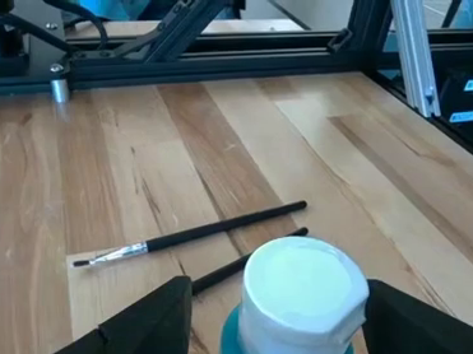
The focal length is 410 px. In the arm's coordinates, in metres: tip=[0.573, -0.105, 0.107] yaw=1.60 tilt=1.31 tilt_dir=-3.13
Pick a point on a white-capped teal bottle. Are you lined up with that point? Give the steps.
White-capped teal bottle: at (296, 334)
Spot straight below the gripper: (279, 304)
Error right in the image: about 0.000 m
Error up in the image: about -0.023 m
Image right, in the arm's axes = (cos(yaw), sin(yaw)) = (cos(1.60), sin(1.60)) = (-0.029, 1.000)
Image up, in the arm's axes = (-sin(yaw), cos(yaw)) = (-1.000, -0.029)
Move = error right * image right + error up * image up = 0.000 * (-0.029, 1.000) + (-0.023) * (-1.000, -0.029) = (0.023, 0.001) m
New position = tip + move = (0.573, -0.105) + (0.023, 0.001) = (0.596, -0.104) m
Distance to move = sqrt(0.023^2 + 0.001^2) = 0.023 m
Lined up (within 0.02 m)? 0.023 >= 0.02, so no
